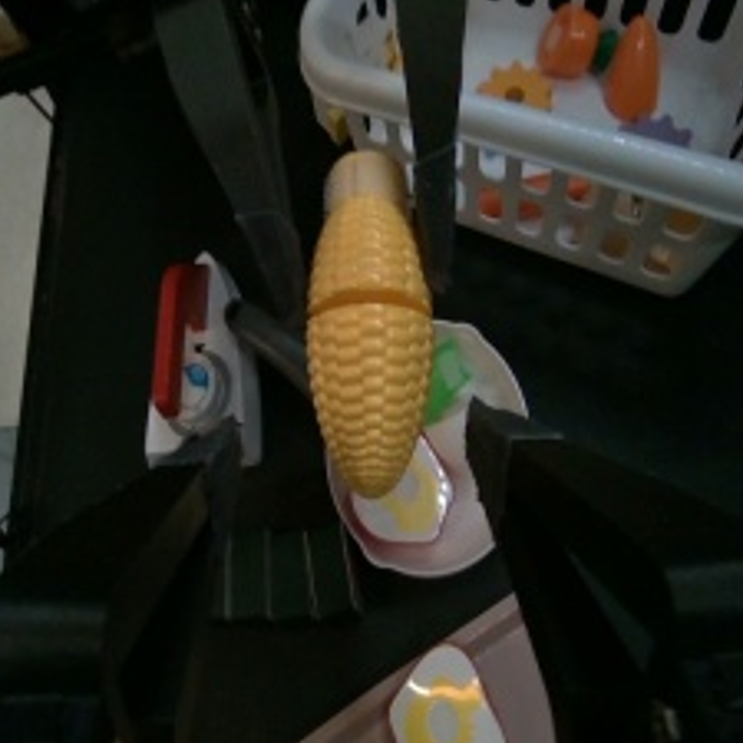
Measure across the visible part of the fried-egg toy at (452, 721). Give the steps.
Actual span ≈ 5.1 cm
Opposite edges: (393, 737), (492, 712)
Span in the image = √((492 - 393)² + (737 - 712)²) = 102 px
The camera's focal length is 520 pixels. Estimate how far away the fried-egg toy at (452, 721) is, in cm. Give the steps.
Distance = focal length · actual span / span in the image = 520 · 5.1 / 102 = 26.0 cm
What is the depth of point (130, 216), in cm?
46.7
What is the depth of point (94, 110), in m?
0.539
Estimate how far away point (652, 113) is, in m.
0.370
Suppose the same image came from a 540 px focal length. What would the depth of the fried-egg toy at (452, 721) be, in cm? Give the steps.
Distance = focal length · actual span / span in the image = 540 · 5.1 / 102 = 27.0 cm
